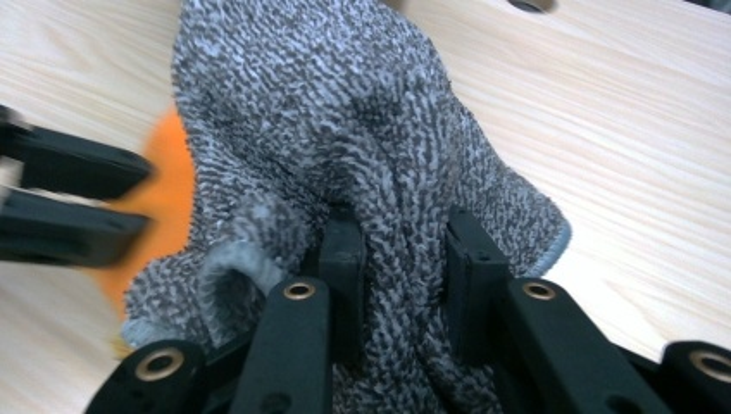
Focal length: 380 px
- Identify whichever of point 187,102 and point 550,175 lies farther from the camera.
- Of point 187,102 and point 550,175, the one sitting further away is point 550,175.
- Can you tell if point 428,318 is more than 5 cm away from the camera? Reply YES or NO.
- YES
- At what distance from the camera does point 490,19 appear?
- The range from the camera to point 490,19 is 32.6 cm.
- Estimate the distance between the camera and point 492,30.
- The scene depth at point 492,30 is 31.8 cm.
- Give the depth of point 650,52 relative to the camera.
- The scene depth at point 650,52 is 31.7 cm.
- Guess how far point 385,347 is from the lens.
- The distance from the camera to point 385,347 is 8.0 cm.
